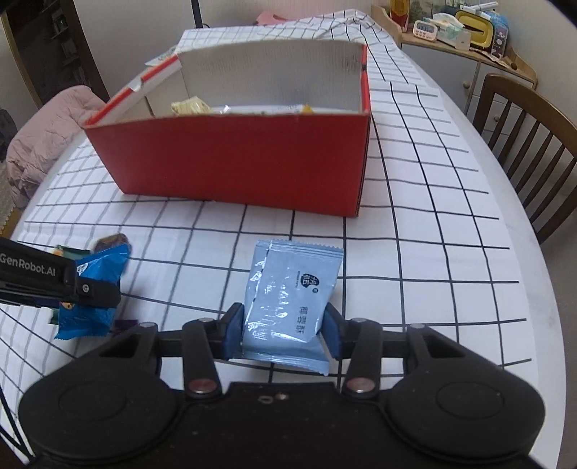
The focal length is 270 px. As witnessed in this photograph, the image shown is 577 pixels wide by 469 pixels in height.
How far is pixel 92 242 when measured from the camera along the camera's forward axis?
0.837 ft

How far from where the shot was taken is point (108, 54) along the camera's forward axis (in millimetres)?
807

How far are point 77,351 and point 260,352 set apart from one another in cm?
19.8

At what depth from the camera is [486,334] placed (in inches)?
6.49

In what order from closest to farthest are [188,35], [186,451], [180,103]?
[186,451] < [180,103] < [188,35]

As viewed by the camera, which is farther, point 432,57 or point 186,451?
point 432,57

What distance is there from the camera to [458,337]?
169mm

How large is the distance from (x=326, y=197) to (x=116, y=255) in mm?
180

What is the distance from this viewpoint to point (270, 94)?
1.158 feet

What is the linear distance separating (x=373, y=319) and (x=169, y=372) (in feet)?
0.53

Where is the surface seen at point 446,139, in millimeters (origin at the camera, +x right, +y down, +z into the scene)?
(226, -148, 302)

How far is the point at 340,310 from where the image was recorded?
0.19 meters

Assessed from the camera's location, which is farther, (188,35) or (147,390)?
(188,35)

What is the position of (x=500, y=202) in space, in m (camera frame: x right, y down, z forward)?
(0.252, -0.051, 0.236)

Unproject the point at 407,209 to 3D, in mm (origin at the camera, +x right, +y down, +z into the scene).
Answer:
(120, -35, 241)

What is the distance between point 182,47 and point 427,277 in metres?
0.94

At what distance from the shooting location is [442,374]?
0.180ft

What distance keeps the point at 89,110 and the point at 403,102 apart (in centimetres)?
115.1

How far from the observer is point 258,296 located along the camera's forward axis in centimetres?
14.4

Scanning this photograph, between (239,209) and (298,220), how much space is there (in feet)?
0.20

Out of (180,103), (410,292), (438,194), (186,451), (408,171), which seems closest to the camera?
(186,451)

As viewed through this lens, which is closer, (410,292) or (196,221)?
(410,292)

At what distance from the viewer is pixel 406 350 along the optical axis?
0.08 meters
